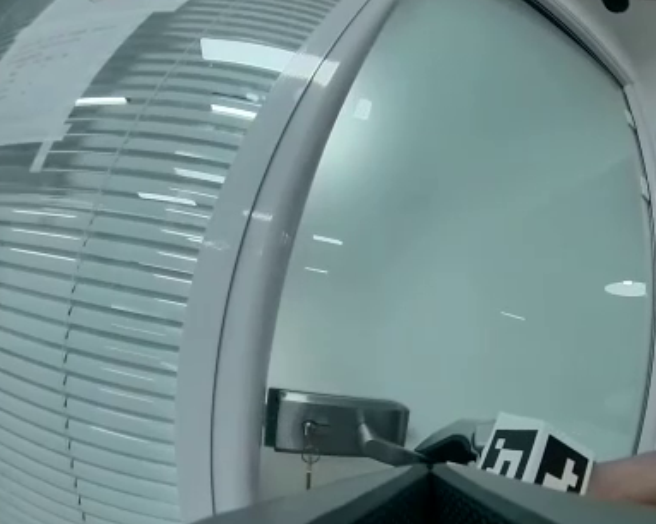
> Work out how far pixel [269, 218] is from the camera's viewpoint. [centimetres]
It's roughly 23.0 centimeters from the lens.
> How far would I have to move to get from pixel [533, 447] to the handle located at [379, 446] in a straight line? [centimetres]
The distance is about 16.0 centimeters.
